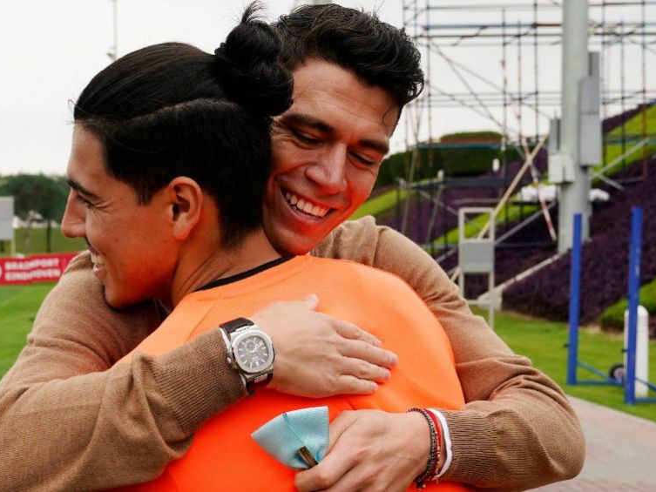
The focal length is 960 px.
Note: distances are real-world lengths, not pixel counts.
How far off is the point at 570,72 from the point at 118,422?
71.9 ft

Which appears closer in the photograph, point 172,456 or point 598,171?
point 172,456

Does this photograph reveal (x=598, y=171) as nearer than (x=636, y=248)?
No

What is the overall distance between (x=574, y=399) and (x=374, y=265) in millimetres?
9035

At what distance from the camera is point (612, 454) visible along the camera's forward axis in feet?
27.5

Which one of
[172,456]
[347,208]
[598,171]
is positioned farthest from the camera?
[598,171]

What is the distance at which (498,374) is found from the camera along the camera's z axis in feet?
7.40

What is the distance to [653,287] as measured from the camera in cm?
1733

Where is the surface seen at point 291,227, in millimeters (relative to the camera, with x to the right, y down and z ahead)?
(-89, -45, 2338)

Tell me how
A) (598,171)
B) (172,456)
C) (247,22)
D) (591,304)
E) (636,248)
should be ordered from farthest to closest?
1. (598,171)
2. (591,304)
3. (636,248)
4. (247,22)
5. (172,456)

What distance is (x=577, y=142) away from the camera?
22.2m

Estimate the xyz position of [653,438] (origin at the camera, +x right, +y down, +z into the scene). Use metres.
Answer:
(3.05, 1.80, 9.07)

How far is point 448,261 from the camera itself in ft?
88.8

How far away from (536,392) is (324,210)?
67 cm

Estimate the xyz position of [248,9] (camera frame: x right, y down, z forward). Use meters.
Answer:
(-0.17, -0.52, 2.11)

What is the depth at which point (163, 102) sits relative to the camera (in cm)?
174

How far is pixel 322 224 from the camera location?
2.42m

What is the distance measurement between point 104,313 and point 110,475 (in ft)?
1.74

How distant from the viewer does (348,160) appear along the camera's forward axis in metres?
2.43

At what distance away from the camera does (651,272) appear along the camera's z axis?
1816cm

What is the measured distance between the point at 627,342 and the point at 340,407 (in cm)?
940

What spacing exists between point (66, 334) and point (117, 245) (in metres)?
0.32
